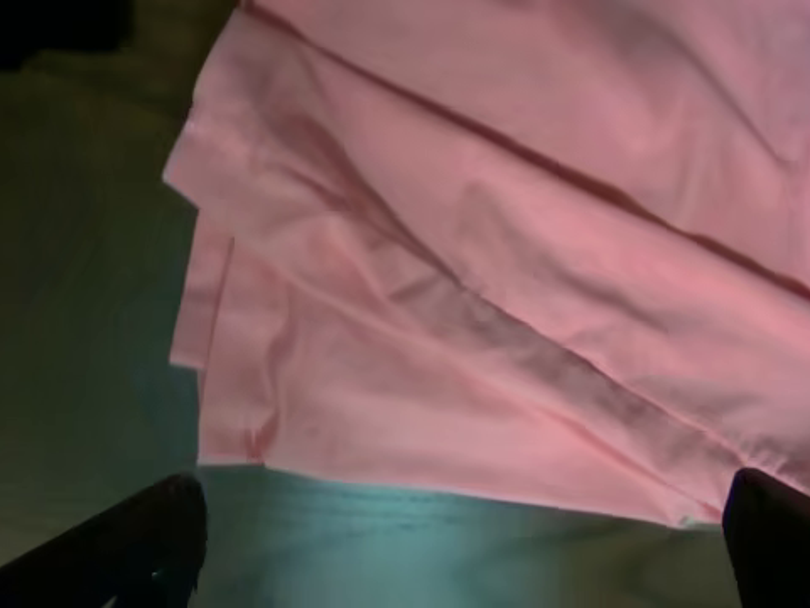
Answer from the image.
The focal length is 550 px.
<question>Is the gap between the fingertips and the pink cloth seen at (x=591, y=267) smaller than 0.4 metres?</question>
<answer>yep</answer>
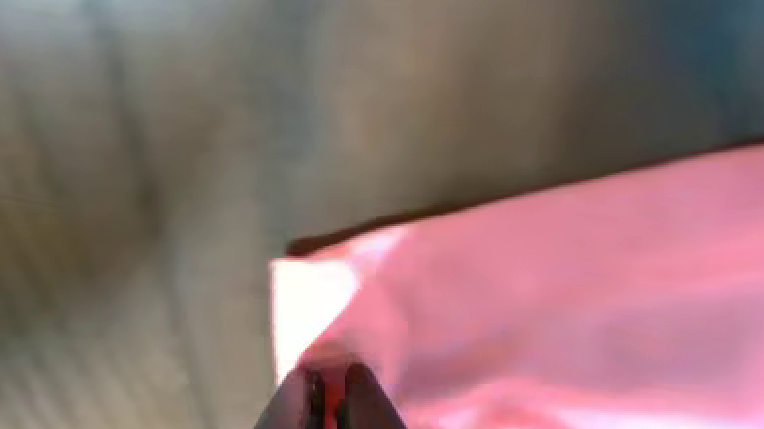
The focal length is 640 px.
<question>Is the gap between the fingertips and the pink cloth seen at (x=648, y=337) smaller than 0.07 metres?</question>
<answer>yep</answer>
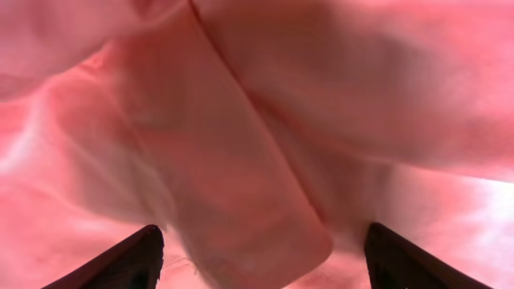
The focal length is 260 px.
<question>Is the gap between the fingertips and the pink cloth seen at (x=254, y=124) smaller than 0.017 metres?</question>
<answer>nope</answer>
